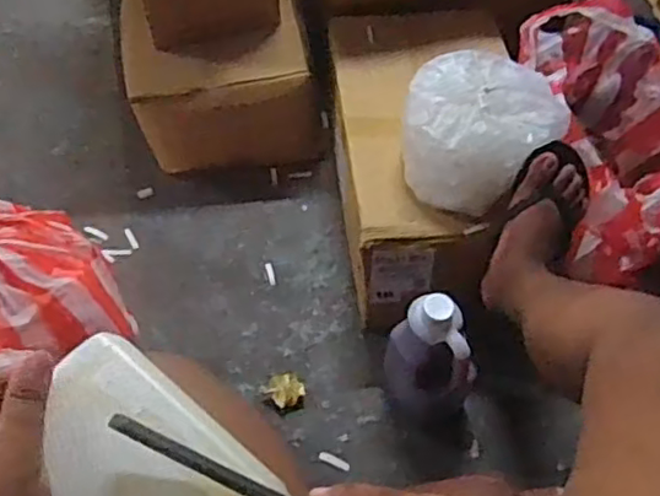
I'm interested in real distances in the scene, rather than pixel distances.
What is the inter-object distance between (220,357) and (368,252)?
0.321 metres

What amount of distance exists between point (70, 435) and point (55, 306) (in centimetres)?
51.0

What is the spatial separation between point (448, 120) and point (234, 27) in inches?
21.87

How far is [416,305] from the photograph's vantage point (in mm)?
1007

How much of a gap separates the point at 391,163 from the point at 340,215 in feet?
0.704

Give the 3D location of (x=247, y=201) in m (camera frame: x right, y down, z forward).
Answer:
(-0.166, -0.092, 1.427)

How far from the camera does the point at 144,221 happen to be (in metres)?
1.366

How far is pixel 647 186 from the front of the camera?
1.221 meters

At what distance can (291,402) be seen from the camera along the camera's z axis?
3.744 feet

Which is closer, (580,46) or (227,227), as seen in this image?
(580,46)

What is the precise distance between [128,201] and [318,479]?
2.151 feet

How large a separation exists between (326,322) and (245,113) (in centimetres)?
45.4

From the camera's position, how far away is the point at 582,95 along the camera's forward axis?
1.393 m

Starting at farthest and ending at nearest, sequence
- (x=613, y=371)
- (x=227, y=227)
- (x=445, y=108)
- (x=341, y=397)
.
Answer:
(x=227, y=227), (x=341, y=397), (x=445, y=108), (x=613, y=371)

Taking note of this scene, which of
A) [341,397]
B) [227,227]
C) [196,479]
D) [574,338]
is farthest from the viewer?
[227,227]

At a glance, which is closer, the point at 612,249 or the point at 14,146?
the point at 612,249

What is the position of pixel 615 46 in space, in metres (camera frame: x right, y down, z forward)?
(0.487, -0.345, 1.219)

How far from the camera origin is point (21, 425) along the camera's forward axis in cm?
41.4

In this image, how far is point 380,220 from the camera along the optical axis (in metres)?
1.095

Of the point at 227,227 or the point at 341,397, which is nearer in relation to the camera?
the point at 341,397

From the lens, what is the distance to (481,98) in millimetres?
1051

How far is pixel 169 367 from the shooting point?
0.623 m

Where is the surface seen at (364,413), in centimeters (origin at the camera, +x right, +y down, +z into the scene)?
(5.6, 26.5, 114.5)
